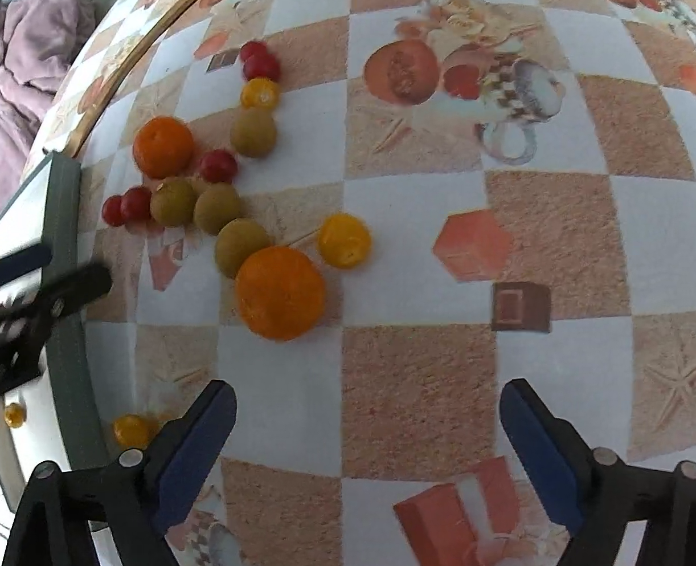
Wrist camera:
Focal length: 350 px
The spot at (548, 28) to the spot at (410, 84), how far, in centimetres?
10.2 centimetres

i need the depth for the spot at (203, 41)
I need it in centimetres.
22.0 centimetres

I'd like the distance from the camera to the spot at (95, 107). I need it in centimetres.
24.1 centimetres

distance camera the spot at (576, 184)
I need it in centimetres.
12.9 centimetres

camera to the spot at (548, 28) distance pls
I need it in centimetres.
14.4 centimetres

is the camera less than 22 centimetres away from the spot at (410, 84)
Yep

